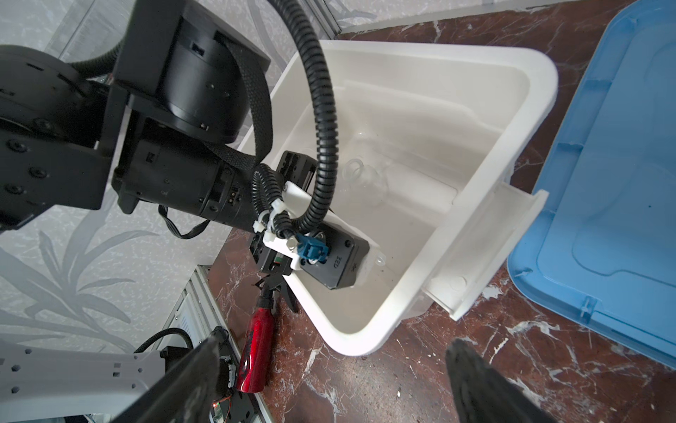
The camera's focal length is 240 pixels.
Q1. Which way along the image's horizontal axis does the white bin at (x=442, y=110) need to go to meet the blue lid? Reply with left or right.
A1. right

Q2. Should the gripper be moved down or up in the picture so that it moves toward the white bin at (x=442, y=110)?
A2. up

